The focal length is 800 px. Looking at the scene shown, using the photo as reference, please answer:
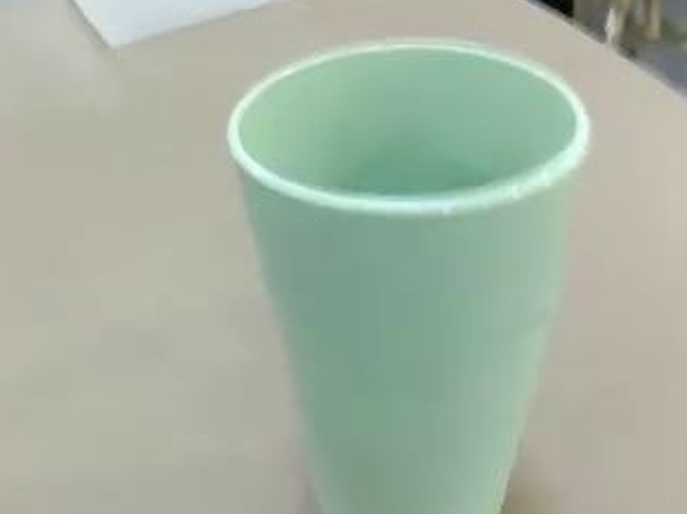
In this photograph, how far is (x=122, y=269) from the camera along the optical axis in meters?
0.419

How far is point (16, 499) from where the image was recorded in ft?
0.974

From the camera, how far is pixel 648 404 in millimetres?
321

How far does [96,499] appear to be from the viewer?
0.296 metres

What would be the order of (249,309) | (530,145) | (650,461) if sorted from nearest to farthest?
(530,145) → (650,461) → (249,309)

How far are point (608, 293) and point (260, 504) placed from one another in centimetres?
19.6

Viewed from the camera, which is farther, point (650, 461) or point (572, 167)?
point (650, 461)

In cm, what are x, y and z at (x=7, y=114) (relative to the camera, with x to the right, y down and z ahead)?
(-26.6, -12.3, 60.8)

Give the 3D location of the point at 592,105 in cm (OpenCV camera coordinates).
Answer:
(17.1, -10.7, 53.3)

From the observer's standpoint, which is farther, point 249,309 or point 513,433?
point 249,309

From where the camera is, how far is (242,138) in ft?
0.632

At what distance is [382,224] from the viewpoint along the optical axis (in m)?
0.161

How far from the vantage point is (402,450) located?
210mm

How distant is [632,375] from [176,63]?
17.89 inches

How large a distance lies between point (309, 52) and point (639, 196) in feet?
0.979

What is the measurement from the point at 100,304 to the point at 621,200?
0.289 m

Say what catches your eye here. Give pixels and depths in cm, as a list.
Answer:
- upright mint cup (411, 320): 17.7 cm

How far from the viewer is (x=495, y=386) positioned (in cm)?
19.9
